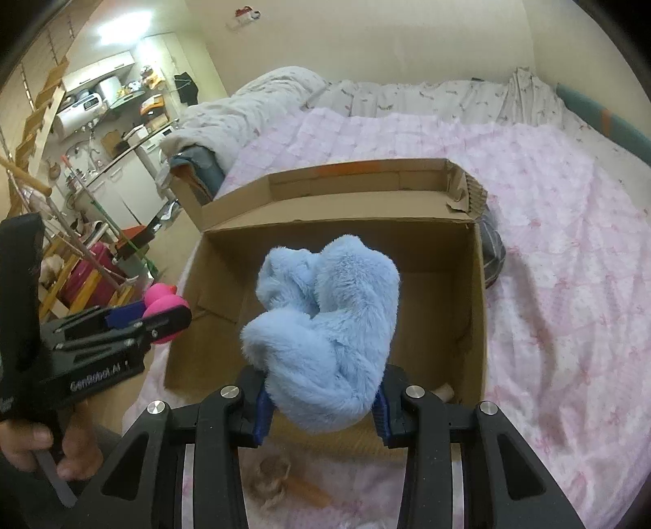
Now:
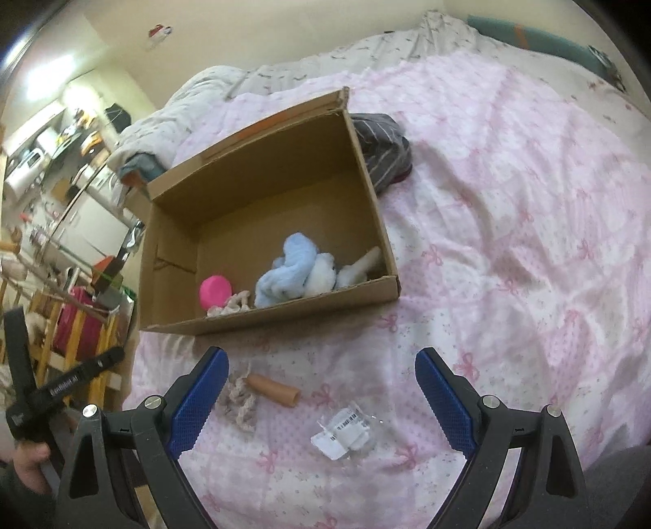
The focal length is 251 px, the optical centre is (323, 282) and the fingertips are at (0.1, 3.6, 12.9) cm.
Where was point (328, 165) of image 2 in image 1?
[422, 262]
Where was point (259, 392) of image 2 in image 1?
[291, 489]
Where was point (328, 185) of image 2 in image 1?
[415, 282]
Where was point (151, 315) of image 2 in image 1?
[180, 375]
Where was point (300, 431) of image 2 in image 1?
[321, 527]
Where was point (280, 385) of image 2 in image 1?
[313, 487]
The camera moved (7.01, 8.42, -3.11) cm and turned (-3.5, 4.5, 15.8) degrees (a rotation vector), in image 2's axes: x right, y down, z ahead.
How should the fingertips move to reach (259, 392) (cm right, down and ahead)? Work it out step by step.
In image 1: (291, 489)
Lens distortion: too large to triangulate
Estimated depth ≈ 22.1 cm
Right of the camera ≈ -6.2 cm
Down from the camera ≈ 10.7 cm
Offset = (right, down, depth) - fingertips = (-6.2, 10.7, 22.1) - (0.1, 3.6, 12.9) = (-6.3, 7.1, 9.2) cm
If I closed now, would that point be between the fingertips? no
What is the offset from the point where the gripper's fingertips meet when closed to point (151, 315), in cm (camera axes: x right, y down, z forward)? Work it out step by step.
In image 1: (180, 375)
Lens distortion: too large to triangulate
Estimated depth ≈ 25.2 cm
Right of the camera ≈ -21.0 cm
Down from the camera ≈ 4.1 cm
Offset = (right, down, depth) - fingertips = (-21.0, 4.1, 25.2) - (0.1, 3.6, 12.9) = (-21.1, 0.5, 12.3) cm
If I closed now, would that point be between the fingertips? no
